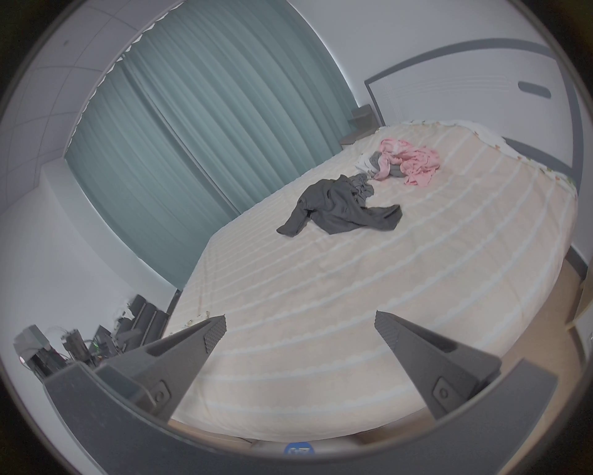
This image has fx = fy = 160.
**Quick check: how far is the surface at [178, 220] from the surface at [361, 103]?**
Roughly 240.7 cm in a straight line.

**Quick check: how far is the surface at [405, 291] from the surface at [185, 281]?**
Roughly 273.5 cm in a straight line.

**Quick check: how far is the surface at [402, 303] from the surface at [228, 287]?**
Roughly 65.7 cm in a straight line.

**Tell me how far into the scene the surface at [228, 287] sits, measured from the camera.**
I'd say 66.5 cm.

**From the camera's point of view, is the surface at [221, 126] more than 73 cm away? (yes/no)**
yes

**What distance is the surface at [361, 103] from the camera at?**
Somewhere near 125.0 cm.

